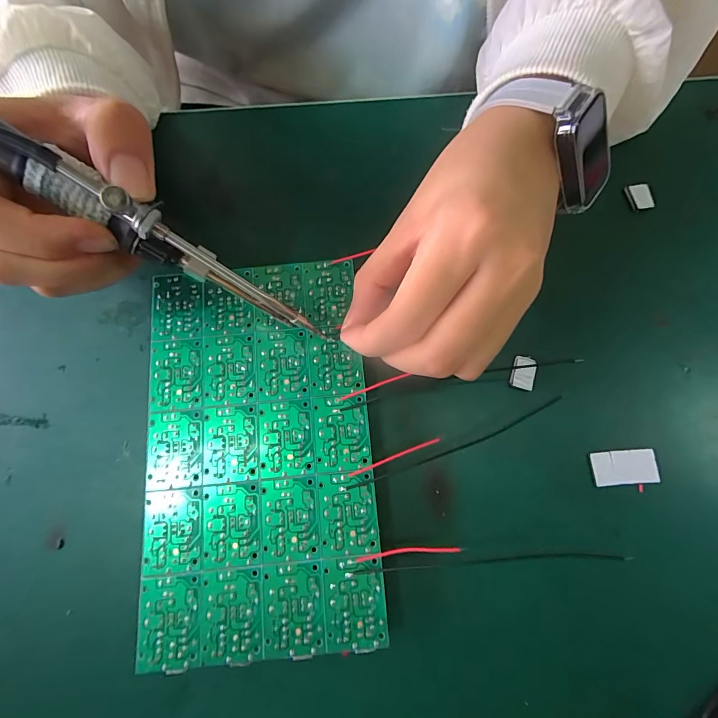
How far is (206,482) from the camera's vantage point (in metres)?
0.167

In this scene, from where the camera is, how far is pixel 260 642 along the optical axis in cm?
15.2

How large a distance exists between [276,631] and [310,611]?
0.016 metres

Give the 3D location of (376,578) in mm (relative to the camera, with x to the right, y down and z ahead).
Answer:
(8, 93, 157)

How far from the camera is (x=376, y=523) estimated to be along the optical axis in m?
0.162

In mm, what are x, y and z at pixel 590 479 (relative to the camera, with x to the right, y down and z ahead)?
(112, 58, 178)

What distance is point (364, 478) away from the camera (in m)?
0.167

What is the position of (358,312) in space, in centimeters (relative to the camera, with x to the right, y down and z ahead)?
(0.0, -2.1, 16.7)

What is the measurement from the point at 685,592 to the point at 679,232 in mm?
188

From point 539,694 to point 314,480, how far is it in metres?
0.133

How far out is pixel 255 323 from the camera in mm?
184

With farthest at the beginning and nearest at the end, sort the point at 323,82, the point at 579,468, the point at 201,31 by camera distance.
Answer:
the point at 323,82 > the point at 201,31 > the point at 579,468

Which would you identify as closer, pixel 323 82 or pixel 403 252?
pixel 403 252

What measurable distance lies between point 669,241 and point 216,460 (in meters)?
0.272

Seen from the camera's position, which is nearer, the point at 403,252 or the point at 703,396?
the point at 403,252

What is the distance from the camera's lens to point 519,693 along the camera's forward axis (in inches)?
6.27

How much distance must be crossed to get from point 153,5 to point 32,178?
0.549 feet

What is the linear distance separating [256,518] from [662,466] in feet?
0.631

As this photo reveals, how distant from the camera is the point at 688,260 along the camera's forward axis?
21.0 cm

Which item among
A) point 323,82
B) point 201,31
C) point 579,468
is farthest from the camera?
point 323,82

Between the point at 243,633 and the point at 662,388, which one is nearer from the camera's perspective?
the point at 243,633

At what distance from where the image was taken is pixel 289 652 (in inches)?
5.93

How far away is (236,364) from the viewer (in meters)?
0.179
